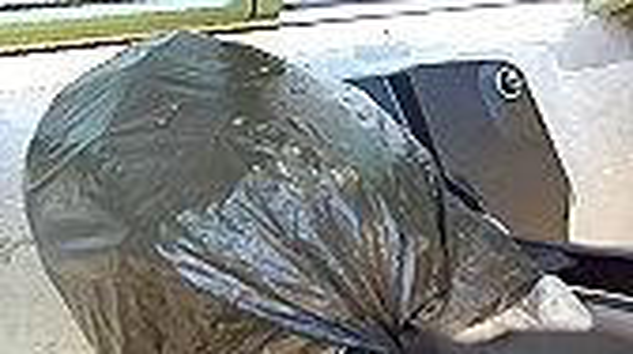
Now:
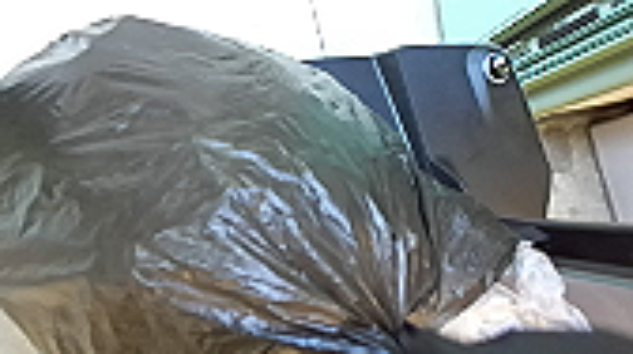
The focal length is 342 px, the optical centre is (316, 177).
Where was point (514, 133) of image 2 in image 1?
[530, 150]
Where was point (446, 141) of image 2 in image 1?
[461, 157]
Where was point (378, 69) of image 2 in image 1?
[392, 87]
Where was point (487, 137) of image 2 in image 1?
[503, 153]
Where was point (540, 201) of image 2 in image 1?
[559, 218]
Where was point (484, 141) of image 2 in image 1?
[499, 157]
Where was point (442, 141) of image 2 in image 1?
[457, 157]
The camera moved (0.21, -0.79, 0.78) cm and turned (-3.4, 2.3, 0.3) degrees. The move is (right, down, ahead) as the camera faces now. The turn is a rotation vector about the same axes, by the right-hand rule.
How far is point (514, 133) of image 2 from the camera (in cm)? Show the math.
In image 1: (530, 150)
Lens distortion: small
Corrected for the turn = (530, 150) rotated by (3.4, -2.3, -0.3) degrees = (512, 129)
Shift in y = 129 - 133 = -4 px, too small to triangulate
Estimated depth ~ 57.9 cm
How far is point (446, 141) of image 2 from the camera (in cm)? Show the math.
In image 1: (461, 157)
Lens distortion: small
Corrected for the turn = (461, 157) rotated by (3.4, -2.3, -0.3) degrees = (446, 136)
Shift in y = 136 - 141 = -5 px, too small to triangulate
Estimated depth ~ 53.5 cm
